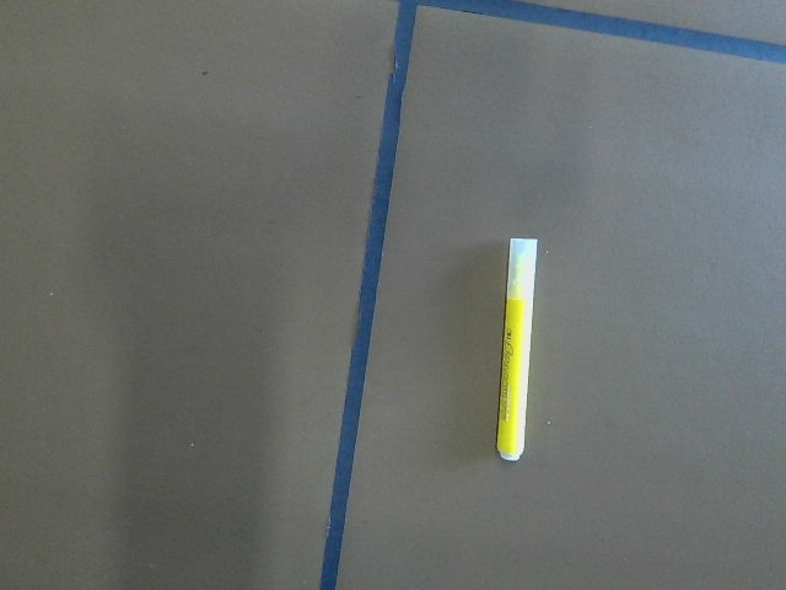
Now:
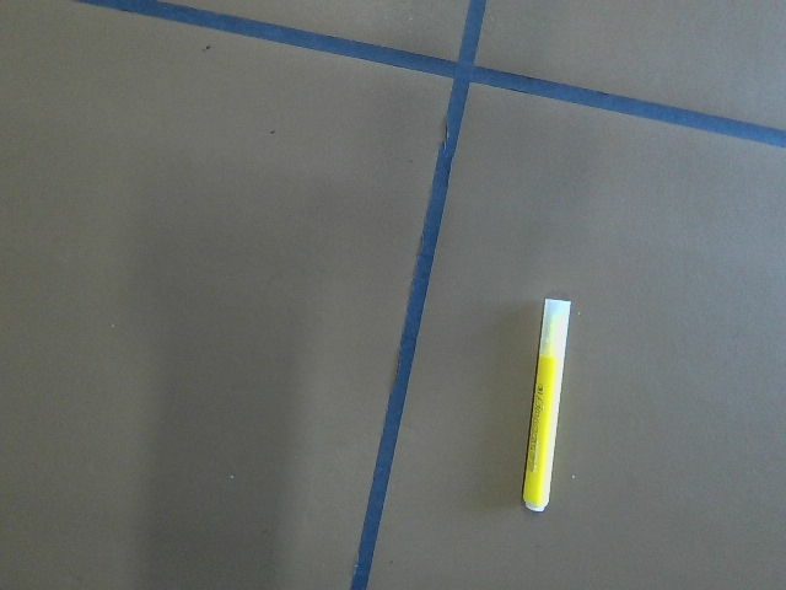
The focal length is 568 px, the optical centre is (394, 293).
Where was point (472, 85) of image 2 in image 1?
[420, 8]
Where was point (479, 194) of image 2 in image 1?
[434, 129]
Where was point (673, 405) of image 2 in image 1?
[650, 342]
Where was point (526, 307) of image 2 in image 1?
[490, 248]
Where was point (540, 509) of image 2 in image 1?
[516, 458]
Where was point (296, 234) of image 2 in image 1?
[240, 183]
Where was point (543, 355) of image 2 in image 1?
[510, 298]
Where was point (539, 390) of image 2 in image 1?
[508, 335]
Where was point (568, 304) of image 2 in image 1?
[534, 242]
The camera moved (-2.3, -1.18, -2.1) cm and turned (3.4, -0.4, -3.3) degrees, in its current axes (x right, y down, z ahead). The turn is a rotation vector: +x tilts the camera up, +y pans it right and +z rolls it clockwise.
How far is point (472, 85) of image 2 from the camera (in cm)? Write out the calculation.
Same point in image 1: (420, 8)
Lens distortion: small
With the camera's turn undone = (420, 8) rotated by (-3.4, 0.4, 3.3) degrees = (438, 51)
Shift in x = 438 - 472 = -34 px
Pixels from centre = 438 - 394 = 44 px
Depth = (focal length * move right - pixels from centre * move ahead) / shift = (568 * (-2.3) - 44 * (-2.1)) / (-34) = (-1306.4 - (-92.4)) / (-34) = -1214 / (-34) = 35.7 cm
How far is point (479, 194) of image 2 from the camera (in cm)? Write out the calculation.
Same point in image 1: (434, 129)
Lens distortion: small
With the camera's turn undone = (434, 129) rotated by (-3.4, 0.4, 3.3) degrees = (446, 167)
Shift in x = 446 - 479 = -33 px
Pixels from centre = 446 - 394 = 52 px
Depth = (focal length * move right - pixels from centre * move ahead) / shift = (568 * (-2.3) - 52 * (-2.1)) / (-33) = (-1306.4 - (-109.2)) / (-33) = -1197.2 / (-33) = 36.3 cm
